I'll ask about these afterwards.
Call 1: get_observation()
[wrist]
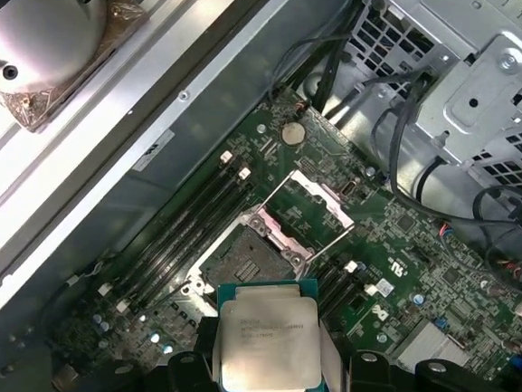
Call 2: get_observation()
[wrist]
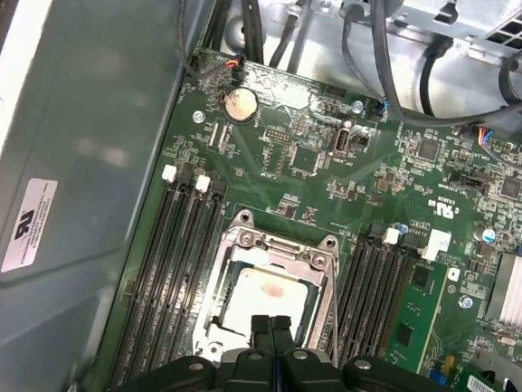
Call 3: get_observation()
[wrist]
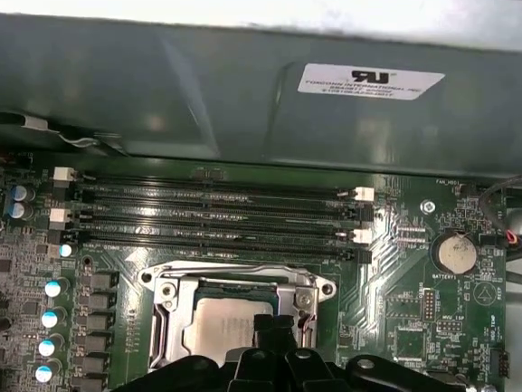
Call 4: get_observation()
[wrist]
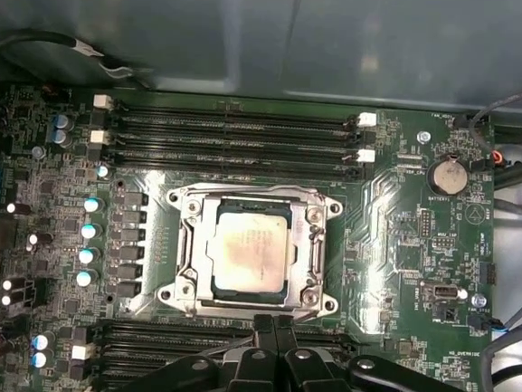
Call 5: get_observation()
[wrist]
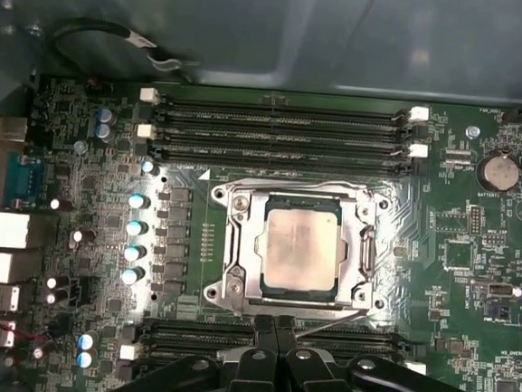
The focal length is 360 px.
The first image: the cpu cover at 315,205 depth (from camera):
31.0 centimeters
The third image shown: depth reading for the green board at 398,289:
19.1 centimeters
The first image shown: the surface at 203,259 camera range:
30.4 centimeters
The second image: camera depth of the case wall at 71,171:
12.9 centimeters
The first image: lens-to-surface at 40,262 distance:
15.9 centimeters
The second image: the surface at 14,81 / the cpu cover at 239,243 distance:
15.8 centimeters
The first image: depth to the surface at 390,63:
29.5 centimeters
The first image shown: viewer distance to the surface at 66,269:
23.8 centimeters
